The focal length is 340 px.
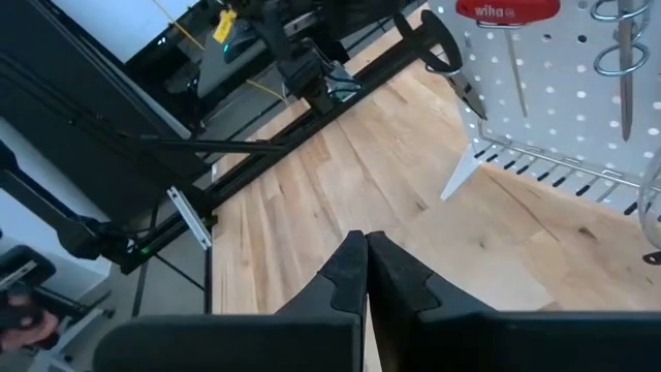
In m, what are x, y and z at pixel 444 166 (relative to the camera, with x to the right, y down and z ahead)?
(0.162, -0.029, 0.502)

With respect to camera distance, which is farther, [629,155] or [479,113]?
[479,113]

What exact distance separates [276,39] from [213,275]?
48.7 cm

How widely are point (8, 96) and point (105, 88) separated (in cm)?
54.0

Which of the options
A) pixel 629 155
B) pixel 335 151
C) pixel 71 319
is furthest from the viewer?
pixel 71 319

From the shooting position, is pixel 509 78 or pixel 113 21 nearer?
pixel 509 78

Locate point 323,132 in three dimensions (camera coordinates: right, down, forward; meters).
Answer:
(-0.028, -0.117, 0.732)

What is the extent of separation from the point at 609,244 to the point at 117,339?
423mm

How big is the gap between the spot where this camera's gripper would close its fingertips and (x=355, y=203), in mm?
447

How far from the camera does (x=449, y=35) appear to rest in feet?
0.97

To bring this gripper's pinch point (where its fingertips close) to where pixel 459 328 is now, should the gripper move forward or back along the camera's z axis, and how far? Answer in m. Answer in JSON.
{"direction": "back", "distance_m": 0.066}

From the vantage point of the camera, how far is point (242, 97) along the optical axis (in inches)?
134.75

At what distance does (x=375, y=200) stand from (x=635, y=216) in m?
0.31

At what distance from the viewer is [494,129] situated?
0.39 meters

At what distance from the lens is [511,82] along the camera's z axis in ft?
1.05

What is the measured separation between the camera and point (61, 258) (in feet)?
7.79

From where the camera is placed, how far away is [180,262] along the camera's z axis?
2.433 ft

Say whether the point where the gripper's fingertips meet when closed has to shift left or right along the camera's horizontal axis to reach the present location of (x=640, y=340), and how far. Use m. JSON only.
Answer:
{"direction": "right", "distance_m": 0.022}

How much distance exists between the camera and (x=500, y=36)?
0.965ft

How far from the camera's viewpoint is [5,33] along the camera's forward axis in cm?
213.1

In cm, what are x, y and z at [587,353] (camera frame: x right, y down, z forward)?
(2.7, 1.8, 3.6)

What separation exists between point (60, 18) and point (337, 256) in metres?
3.05

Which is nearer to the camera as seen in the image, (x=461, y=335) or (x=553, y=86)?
(x=461, y=335)

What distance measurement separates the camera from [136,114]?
2.56 m

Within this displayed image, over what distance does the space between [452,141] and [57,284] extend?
293.1cm

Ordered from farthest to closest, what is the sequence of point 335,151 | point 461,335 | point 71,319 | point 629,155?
point 71,319
point 335,151
point 629,155
point 461,335

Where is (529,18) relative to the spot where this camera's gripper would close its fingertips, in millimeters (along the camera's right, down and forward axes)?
(118, -131, 112)
